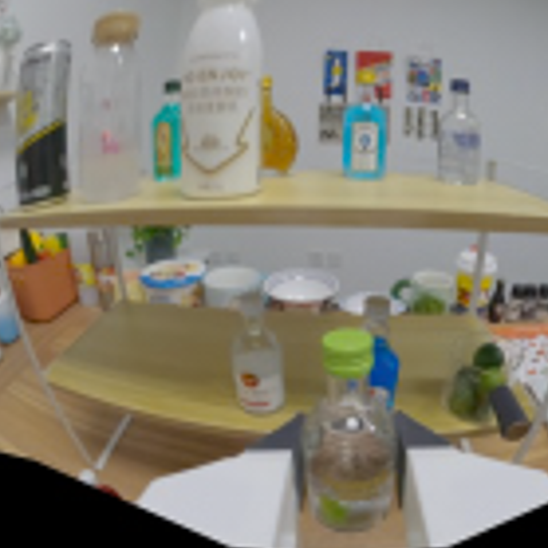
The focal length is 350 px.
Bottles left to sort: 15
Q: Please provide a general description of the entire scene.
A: A gripper holds a clear glass bottle in front of a two-level, light wooden shelf unit. Assorted bottles stand on both levels, including clear, white, blue and amber ones. Behind the unit are bowls, containers and greenery, with small pictures on a pale wall.
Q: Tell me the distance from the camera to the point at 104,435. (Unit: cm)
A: Approx. 41.7 centimeters.
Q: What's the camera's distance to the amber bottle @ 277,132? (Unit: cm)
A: Approx. 28.7 centimeters.
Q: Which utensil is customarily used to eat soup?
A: A spoon
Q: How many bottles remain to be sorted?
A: 15 bottles
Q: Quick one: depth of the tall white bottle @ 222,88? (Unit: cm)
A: Approx. 17.3 centimeters.
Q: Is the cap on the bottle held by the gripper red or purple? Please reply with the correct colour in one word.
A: Green
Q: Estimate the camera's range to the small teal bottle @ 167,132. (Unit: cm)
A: Approx. 29.9 centimeters.
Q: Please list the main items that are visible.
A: Bottles, shelves, bowls, a plant, wall pictures
